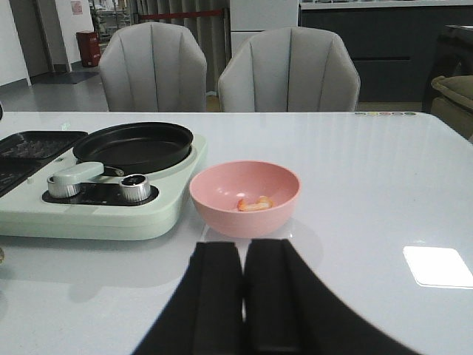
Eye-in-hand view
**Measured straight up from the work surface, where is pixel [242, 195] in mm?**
22

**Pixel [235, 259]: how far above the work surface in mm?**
192

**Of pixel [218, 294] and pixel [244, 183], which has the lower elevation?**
pixel [244, 183]

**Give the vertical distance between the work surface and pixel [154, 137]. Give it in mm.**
60

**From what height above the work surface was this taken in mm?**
257

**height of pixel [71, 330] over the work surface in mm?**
0

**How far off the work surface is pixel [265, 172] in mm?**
47

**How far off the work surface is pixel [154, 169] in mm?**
65

